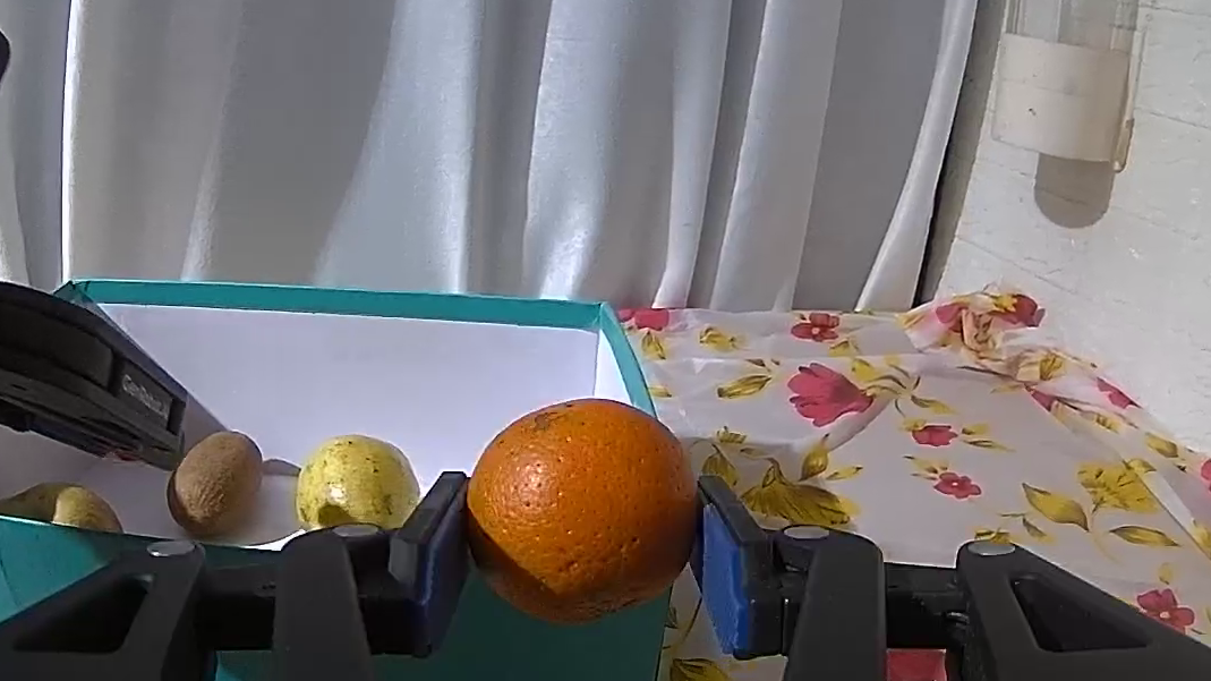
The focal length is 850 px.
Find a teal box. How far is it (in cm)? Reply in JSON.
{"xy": [280, 365], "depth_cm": 40.9}
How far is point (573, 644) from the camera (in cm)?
22.6
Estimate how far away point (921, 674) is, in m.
0.307
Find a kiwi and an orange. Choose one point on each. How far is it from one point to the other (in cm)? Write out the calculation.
Kiwi: at (216, 482), depth ≈ 36.5 cm
Orange: at (581, 502), depth ≈ 11.1 cm
Gap in the image plane ≈ 18.0 cm
Depth gap = 36.5 - 11.1 = 25.4 cm
Distance = √(gap in the image plane² + depth gap²) = √(18.0² + 25.4²) = 31.1 cm
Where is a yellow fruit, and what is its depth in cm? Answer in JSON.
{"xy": [355, 482], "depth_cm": 33.9}
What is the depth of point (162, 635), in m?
0.068
